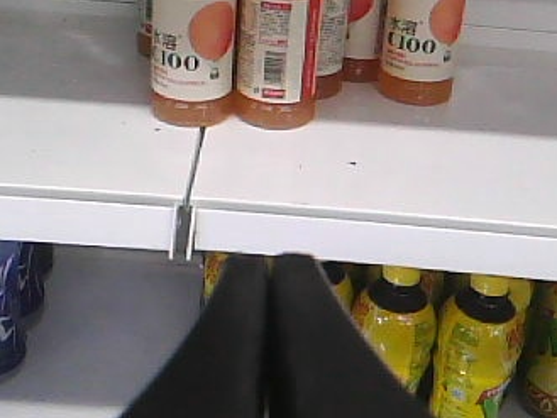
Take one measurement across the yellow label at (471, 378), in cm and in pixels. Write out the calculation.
Actual size ≈ 5.6 cm
Edge pixels: (434, 370), (505, 386)
Size in the image = √((505 − 434)² + (386 − 370)²) = 73 px
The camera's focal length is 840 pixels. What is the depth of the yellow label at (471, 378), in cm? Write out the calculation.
Depth = focal length × actual size ÷ size in the image = 840 × 5.6 ÷ 73 = 64.4 cm
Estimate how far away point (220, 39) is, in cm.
61.1
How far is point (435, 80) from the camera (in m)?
0.691
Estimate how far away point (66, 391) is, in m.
0.781
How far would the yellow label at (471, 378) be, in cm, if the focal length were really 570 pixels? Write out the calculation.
Depth = focal length × actual size ÷ size in the image = 570 × 5.6 ÷ 73 = 43.7 cm
